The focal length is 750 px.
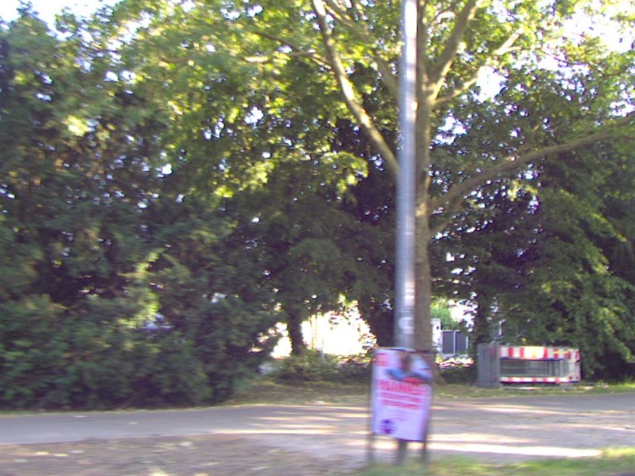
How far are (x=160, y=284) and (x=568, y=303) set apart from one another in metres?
16.8

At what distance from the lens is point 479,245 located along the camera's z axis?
23.6 m

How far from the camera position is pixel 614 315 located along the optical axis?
79.4ft

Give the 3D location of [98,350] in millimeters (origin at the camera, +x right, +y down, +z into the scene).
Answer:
(-3947, 1940, 13013)

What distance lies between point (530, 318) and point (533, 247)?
3.79 m

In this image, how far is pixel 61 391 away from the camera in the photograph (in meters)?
12.1

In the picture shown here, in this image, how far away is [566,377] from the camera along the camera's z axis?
23222 mm

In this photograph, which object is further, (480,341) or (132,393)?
(480,341)

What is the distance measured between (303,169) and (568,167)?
11.0 m

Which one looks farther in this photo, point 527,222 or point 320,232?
point 527,222

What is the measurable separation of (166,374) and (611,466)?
731 cm

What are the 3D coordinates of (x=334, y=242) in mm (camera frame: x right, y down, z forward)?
(432, 142, 20664)

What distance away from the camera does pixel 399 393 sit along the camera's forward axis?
296 inches

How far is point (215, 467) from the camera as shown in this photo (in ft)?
29.1

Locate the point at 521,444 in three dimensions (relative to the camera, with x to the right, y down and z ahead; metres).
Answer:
(2.86, 2.81, 10.69)

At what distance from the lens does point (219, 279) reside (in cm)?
1474

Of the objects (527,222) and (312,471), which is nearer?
(312,471)

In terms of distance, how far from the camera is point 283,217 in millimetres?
22195

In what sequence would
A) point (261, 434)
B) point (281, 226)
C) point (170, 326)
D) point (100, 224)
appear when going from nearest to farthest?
point (261, 434) < point (100, 224) < point (170, 326) < point (281, 226)

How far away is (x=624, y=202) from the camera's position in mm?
26660

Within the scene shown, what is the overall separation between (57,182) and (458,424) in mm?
8633

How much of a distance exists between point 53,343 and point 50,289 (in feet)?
8.61

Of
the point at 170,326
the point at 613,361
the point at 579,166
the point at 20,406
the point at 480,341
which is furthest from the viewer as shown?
the point at 579,166
